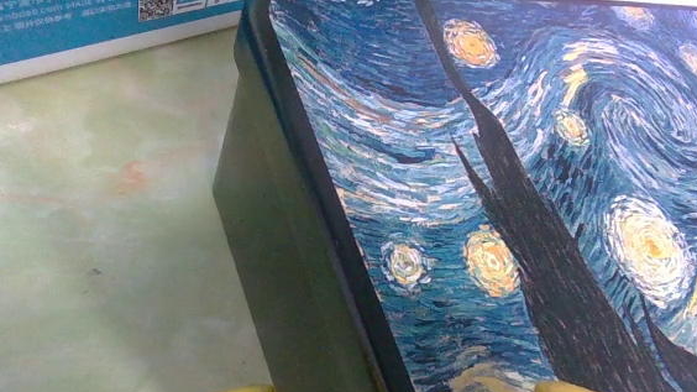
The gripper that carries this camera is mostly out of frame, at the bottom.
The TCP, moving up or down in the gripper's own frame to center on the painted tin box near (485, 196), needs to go 26 mm up.
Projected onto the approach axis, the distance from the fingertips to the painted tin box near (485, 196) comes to 30 mm.
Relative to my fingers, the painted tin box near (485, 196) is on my right.
